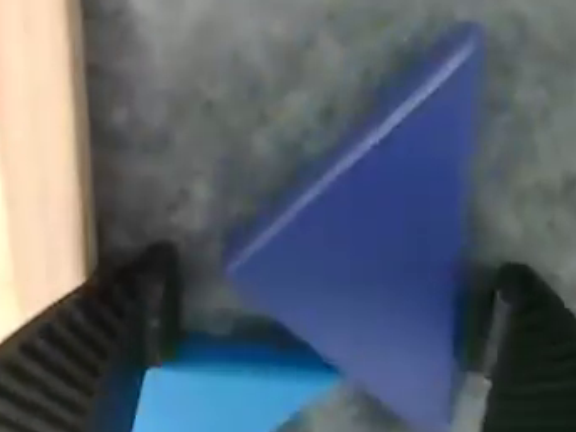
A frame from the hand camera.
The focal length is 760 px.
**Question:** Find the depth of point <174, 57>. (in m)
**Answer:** 0.100 meters

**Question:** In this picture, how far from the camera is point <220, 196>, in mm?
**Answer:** 111 millimeters

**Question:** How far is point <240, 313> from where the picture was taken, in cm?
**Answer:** 12.2 centimeters

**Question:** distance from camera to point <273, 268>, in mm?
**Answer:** 108 millimeters

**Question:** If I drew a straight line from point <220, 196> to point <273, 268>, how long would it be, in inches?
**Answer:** 0.5 inches

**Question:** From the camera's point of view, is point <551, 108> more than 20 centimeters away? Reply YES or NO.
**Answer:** NO

